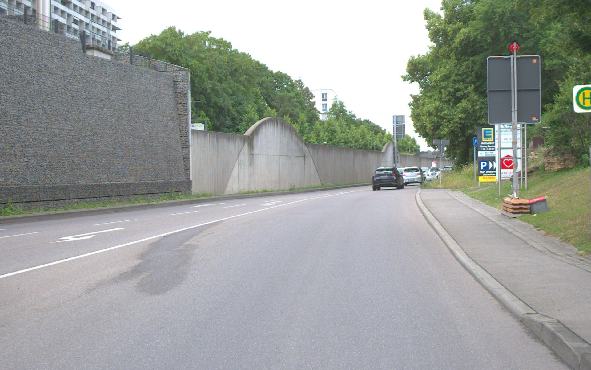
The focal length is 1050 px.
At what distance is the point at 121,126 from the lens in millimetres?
41501

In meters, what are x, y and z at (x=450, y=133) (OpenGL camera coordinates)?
(10.09, 3.08, -67.94)

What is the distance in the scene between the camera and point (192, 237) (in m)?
21.6

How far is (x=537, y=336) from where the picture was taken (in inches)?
368

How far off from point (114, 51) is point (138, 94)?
2017 millimetres

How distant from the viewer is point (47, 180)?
1366 inches

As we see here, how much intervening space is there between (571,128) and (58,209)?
54.5ft

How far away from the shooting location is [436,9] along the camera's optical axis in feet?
233

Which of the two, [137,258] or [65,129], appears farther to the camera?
[65,129]

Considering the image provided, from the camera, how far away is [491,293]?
12.2 meters

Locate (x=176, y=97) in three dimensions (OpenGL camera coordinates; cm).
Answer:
(-537, 379, -4826)

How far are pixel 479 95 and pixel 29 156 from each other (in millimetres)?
40190

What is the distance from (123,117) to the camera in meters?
41.9

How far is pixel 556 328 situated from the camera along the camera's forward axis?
8.94 meters

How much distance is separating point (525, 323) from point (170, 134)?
3779 centimetres

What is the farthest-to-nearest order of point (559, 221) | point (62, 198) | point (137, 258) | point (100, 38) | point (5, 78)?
point (100, 38) → point (62, 198) → point (5, 78) → point (559, 221) → point (137, 258)

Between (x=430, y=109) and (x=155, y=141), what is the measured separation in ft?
96.0

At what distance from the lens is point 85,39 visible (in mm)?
39473

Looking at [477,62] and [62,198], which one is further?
[477,62]

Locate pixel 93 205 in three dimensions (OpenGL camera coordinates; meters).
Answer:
(-7.07, -0.86, -37.22)

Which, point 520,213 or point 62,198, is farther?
point 62,198

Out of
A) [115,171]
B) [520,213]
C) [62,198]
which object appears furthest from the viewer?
[115,171]

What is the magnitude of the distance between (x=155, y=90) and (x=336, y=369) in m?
38.9
